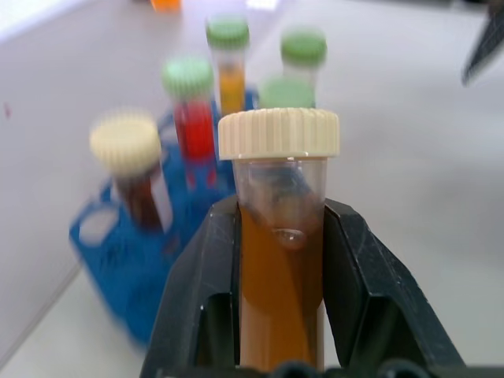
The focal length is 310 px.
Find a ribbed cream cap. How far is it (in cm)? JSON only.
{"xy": [279, 132], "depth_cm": 7.5}
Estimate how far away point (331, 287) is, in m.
0.080
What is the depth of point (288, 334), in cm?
8.5
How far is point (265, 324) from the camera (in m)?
0.085
